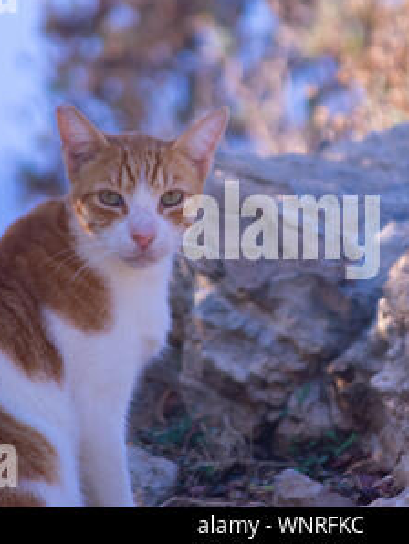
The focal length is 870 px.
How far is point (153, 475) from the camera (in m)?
3.373
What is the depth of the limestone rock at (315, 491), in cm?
295.9
